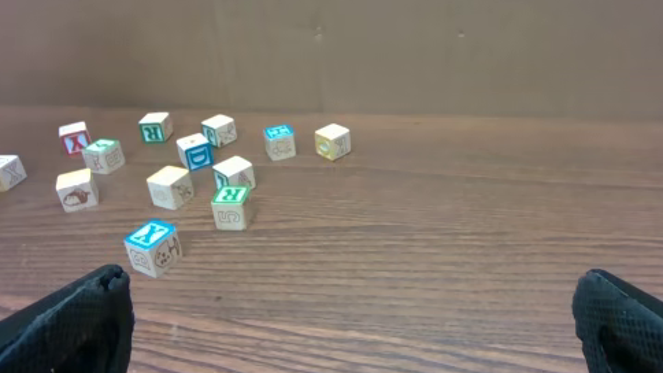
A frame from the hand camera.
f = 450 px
### For a grab at the centre of this view, which way should the robot correct to get the cream picture cube at x=170, y=185, left or right?
Left

### From the camera's view, if a tape measure were pulled out from the gripper to reach the picture-face cube at x=232, y=213, which way would it extend, right or left?
Left

